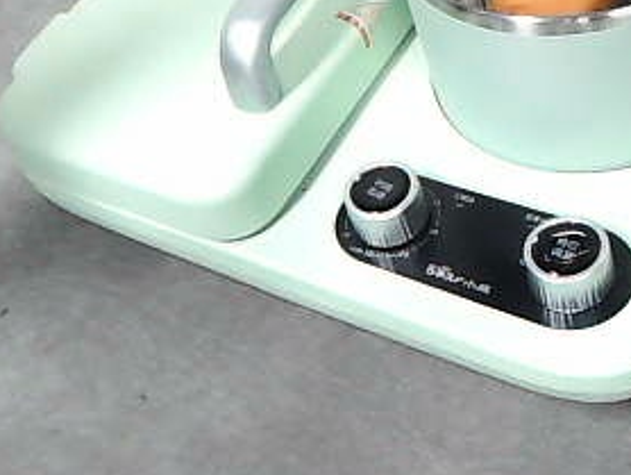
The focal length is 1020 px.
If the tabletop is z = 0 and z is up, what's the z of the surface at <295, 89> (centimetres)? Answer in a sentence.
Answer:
Its height is 8.7 centimeters.
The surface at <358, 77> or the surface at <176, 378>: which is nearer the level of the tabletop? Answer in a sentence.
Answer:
It's the surface at <176, 378>.
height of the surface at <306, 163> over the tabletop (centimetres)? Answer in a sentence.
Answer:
Its height is 6.4 centimeters.
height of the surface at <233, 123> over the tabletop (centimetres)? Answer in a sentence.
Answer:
It's 8.6 centimeters up.
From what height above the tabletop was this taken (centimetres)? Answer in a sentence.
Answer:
The camera is at 39.6 centimeters.
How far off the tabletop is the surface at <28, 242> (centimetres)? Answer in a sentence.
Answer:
Its height is 0.0 centimeters.
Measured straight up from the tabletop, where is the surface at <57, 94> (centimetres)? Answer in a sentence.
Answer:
Its height is 8.7 centimeters.
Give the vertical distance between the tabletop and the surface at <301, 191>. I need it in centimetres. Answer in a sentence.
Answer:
It's 5.6 centimeters up.
